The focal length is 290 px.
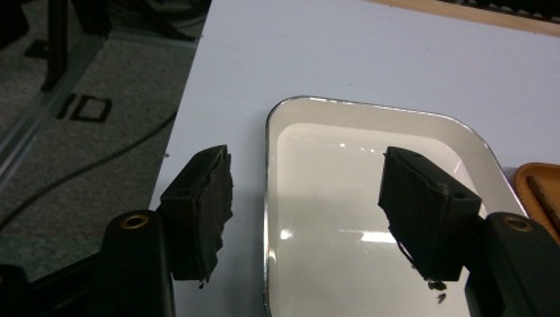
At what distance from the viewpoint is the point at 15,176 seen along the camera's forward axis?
0.765 meters

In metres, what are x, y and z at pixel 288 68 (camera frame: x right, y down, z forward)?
(0.007, -0.074, 0.233)

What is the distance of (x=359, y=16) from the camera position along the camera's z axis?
1.010 ft

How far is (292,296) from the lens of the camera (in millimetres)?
131

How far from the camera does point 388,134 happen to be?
0.207 m

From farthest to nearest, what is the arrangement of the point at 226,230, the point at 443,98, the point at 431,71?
the point at 431,71
the point at 443,98
the point at 226,230

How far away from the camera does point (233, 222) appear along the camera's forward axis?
5.89 inches

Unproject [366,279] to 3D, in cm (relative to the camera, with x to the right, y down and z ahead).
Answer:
(4.3, 6.0, 14.2)

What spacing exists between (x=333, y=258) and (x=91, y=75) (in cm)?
116.7

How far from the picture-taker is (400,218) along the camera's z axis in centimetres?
9.0

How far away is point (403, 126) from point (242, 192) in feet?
0.409

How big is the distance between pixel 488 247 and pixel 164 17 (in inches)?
56.26

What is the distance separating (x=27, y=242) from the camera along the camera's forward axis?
0.681 meters

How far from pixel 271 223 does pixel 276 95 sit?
104 millimetres

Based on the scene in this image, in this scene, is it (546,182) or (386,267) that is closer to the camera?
(386,267)

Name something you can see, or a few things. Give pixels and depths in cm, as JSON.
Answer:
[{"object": "dish", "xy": [330, 105], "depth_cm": 18.7}]

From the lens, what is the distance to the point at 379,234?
0.159m

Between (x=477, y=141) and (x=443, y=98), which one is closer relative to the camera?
(x=477, y=141)
